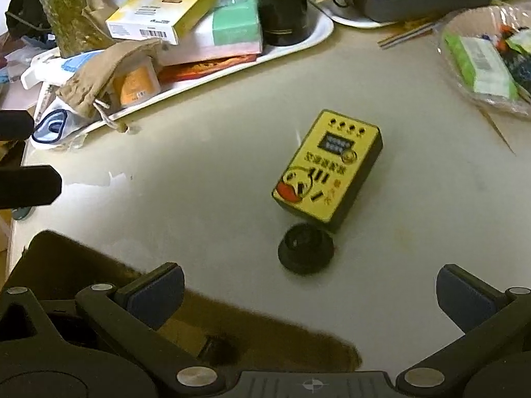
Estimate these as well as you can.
Prompt: Who's closer to the camera, the small black round cap or the brown cardboard box?
Response: the brown cardboard box

Prompt: Does the width of the small black round cap exceed 20 millimetres?
Response: yes

